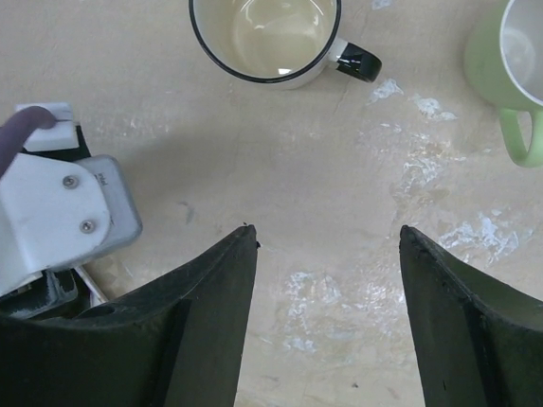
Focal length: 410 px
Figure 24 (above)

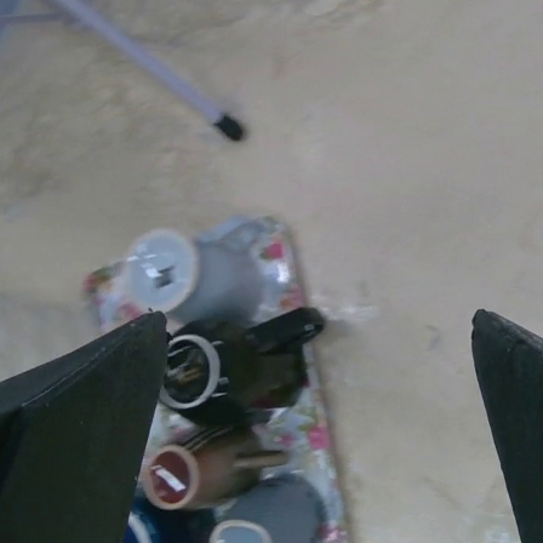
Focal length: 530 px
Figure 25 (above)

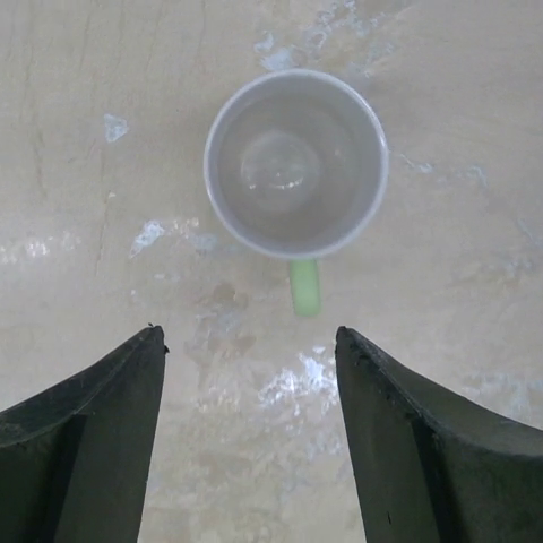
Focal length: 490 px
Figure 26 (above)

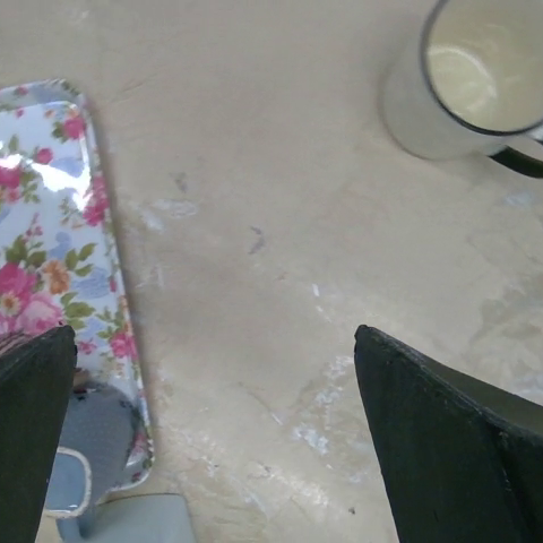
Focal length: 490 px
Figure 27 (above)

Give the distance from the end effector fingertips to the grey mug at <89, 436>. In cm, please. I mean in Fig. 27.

17.4

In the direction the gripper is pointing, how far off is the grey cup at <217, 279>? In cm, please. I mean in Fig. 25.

18.2

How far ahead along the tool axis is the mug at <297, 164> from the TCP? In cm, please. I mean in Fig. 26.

18.1

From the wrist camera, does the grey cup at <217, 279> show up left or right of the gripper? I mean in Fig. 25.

left

